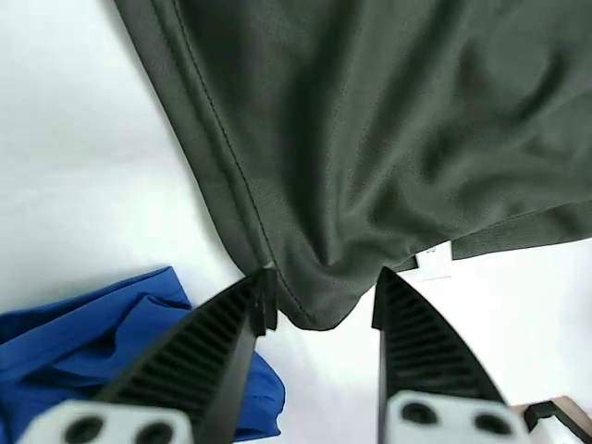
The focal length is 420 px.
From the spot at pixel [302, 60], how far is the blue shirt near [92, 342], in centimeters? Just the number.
15
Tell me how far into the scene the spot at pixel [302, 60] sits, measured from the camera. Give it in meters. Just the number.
0.16
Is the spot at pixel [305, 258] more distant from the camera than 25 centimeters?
No
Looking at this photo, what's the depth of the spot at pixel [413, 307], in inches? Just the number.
4
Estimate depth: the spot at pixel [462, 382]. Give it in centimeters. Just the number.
8
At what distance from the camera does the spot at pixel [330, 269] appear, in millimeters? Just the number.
194
